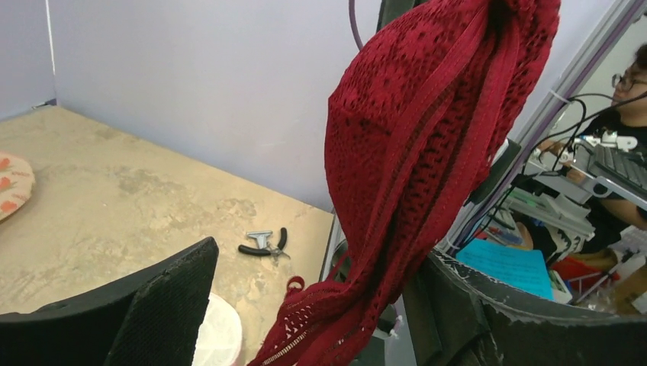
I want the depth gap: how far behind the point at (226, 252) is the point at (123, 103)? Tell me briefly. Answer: Just about 0.187 metres.
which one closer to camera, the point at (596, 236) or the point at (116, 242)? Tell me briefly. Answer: I'd say the point at (116, 242).
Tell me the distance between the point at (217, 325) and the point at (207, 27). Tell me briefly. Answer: Close to 0.564 metres.
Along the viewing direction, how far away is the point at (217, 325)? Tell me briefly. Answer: Its depth is about 0.457 metres.
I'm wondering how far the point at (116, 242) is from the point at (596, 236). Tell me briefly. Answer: 1.635 metres
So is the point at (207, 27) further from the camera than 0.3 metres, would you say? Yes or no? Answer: Yes.
